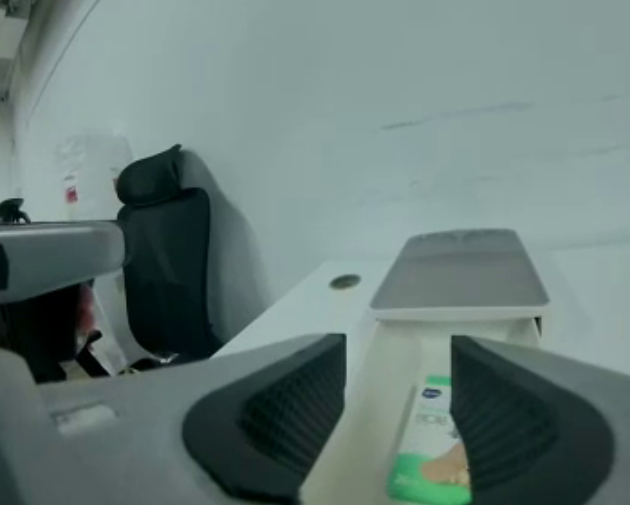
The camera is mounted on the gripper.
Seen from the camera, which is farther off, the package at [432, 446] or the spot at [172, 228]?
the spot at [172, 228]

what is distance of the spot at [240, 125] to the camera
approx. 729 millimeters

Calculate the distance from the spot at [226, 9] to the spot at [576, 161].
approx. 1010 millimeters

